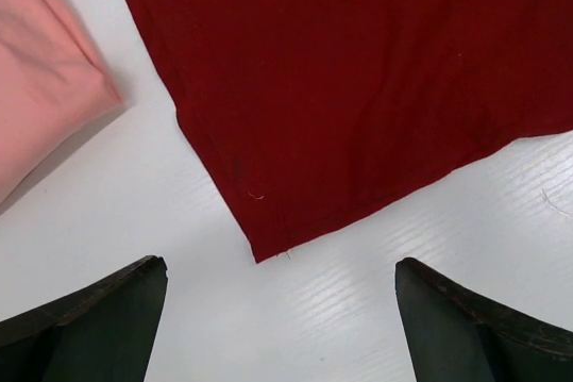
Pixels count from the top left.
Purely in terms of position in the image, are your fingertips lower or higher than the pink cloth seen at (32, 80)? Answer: The fingertips are lower in the image.
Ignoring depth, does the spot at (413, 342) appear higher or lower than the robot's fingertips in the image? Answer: The spot at (413, 342) is lower in the image.
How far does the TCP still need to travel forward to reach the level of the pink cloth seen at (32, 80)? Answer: About 12.6 cm, forward only.
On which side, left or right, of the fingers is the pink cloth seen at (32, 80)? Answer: I'm going with left.
